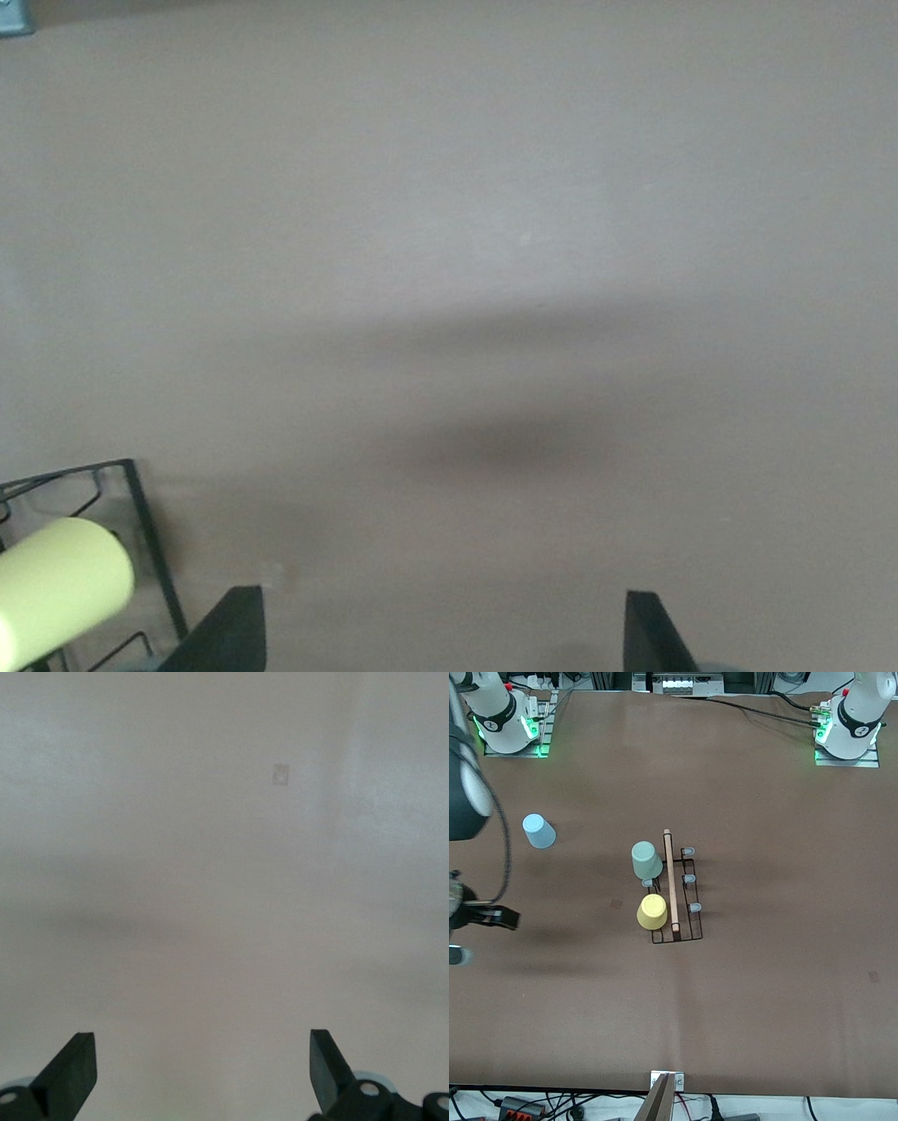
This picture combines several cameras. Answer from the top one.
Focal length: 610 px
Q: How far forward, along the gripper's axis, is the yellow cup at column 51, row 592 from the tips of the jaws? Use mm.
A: About 170 millimeters.
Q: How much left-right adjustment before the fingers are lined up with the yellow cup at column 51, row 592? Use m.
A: Left 0.234 meters.
